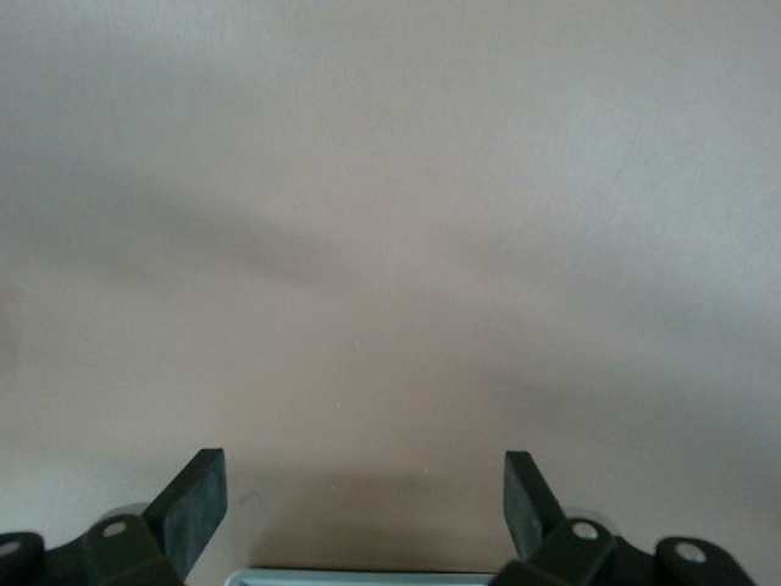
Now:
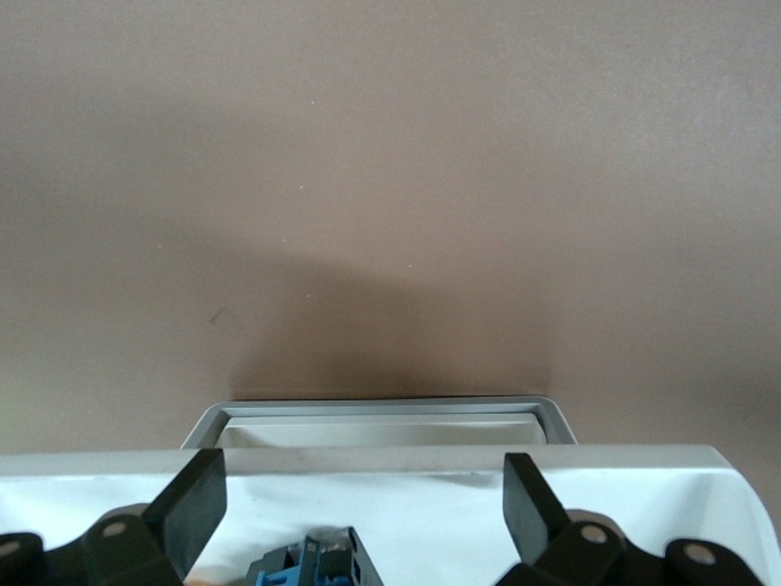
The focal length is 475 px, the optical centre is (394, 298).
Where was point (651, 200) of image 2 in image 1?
[626, 437]
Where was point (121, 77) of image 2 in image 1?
[188, 312]
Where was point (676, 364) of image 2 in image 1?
hidden
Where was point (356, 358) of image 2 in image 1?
[367, 538]
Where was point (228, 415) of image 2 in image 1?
[245, 584]
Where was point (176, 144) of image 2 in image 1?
[229, 366]
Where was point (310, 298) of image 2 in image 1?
[332, 490]
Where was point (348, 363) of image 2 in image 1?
[359, 541]
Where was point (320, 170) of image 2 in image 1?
[354, 396]
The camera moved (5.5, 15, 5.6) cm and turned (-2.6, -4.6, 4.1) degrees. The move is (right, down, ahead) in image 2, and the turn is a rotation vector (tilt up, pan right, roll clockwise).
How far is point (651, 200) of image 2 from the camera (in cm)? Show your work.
Match in image 1: (626, 437)
Lens distortion: small
With the camera's turn undone = (626, 437) rotated by (2.6, 4.6, -4.1) degrees = (681, 401)
Disparity in y = 401 - 200 = 201 px
Pixels from centre = 401 - 298 = 103 px
Depth = (focal length * move down - pixels from centre * move ahead) / disparity = (475 * 15 - 103 * 5.6) / 201 = (7125 - 576.8) / 201 = 6548.2 / 201 = 32.6 cm
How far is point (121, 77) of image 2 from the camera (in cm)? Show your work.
Match in image 1: (188, 312)
Lens distortion: small
With the camera's turn undone = (188, 312) rotated by (2.6, 4.6, -4.1) degrees = (233, 303)
Disparity in y = 303 - 77 = 226 px
Pixels from centre = 303 - 298 = 5 px
Depth = (focal length * move down - pixels from centre * move ahead) / disparity = (475 * 15 - 5 * 5.6) / 226 = (7125 - 28) / 226 = 7097 / 226 = 31.4 cm
